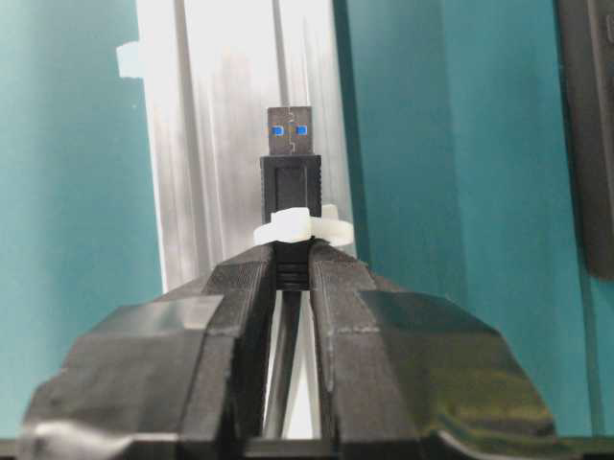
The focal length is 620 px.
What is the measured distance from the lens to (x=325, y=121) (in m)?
0.197

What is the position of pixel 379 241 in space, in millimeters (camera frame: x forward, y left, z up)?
(221, -27, -1)

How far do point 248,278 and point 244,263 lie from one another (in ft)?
0.045

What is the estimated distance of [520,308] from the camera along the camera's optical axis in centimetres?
22.5

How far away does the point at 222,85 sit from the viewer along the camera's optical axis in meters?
0.197

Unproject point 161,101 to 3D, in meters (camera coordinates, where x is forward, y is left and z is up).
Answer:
(0.193, 0.044, 0.043)

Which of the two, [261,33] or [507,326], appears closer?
[261,33]

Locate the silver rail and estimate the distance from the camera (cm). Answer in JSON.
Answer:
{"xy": [211, 145], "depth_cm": 19.5}

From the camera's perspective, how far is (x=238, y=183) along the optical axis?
0.643ft

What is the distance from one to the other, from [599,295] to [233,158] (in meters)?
0.142

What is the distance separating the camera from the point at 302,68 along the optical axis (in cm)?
19.9

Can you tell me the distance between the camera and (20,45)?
0.693 feet

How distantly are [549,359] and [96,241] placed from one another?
0.544ft

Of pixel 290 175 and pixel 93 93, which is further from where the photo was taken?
pixel 93 93

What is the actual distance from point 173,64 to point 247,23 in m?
0.028

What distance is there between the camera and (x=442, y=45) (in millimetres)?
224

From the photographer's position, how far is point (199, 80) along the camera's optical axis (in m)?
0.196

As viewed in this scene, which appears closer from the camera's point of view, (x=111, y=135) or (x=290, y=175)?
(x=290, y=175)
